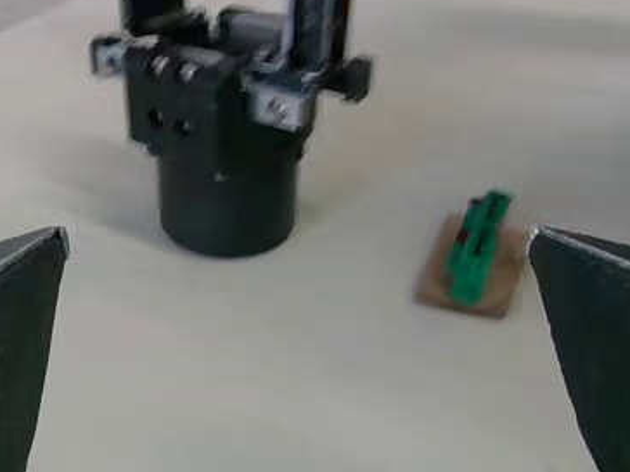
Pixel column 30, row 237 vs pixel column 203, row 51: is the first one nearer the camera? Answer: yes
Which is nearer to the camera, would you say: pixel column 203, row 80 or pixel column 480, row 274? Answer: Pixel column 203, row 80 is nearer.
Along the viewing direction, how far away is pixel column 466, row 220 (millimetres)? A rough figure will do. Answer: The depth is 228 mm.
